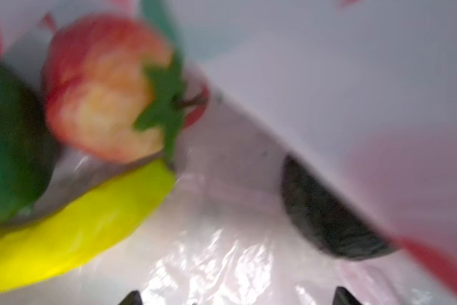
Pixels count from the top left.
If a line-scan sensor read this frame column by column starting from the left edge, which would it capture first, the banana or the strawberry seen at (104, 86)? The banana.
Starting at the middle of the photo, does the path to the strawberry seen at (104, 86) head away from or towards the right border? Away from.
If the banana were dragged vertically to the bottom of the photo, would the bottom-left quarter contain it? Yes.
